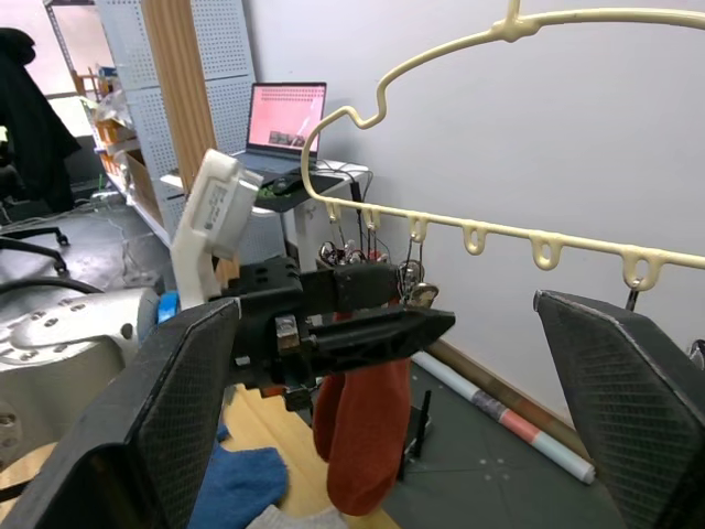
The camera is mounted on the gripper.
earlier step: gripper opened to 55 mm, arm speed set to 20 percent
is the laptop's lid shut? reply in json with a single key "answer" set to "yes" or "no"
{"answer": "no"}
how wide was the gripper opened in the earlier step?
55 mm
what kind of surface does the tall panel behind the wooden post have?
rows of small perforated holes
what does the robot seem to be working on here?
hanging socks on a clip hanger
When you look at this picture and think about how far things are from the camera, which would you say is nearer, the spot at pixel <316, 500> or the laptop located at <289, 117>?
the spot at pixel <316, 500>
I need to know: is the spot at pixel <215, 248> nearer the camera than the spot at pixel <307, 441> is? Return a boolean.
true
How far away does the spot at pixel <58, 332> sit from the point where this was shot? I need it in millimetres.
193 millimeters
